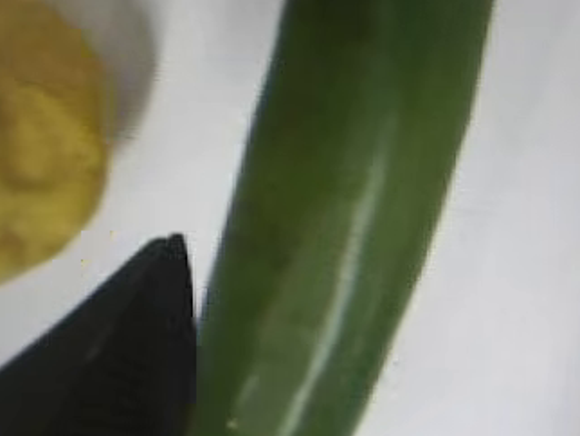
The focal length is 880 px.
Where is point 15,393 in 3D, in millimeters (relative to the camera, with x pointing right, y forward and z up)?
(-24, 87, -15)

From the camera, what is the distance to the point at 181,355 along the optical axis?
0.12 meters

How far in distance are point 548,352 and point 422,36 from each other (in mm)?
103

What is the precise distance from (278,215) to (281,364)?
31 millimetres

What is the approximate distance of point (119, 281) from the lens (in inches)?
4.22

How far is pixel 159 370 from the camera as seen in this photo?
0.358 feet

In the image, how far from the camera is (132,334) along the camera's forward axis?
100mm

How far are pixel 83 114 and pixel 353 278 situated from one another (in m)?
0.06

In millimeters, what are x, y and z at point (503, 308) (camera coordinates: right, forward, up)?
(55, 227, -24)

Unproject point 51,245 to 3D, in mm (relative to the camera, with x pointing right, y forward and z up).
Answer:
(-47, 189, -5)

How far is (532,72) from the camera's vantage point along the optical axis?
20.5 cm

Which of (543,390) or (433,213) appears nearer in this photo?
(433,213)

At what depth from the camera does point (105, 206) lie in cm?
22.9

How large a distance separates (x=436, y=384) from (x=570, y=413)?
0.120 feet

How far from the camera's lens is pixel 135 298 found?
0.10 m

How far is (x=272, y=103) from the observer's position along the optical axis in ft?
0.62

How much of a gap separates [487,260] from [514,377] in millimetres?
34

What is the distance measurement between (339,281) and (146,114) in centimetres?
6.8

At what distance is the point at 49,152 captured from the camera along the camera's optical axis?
17.9cm
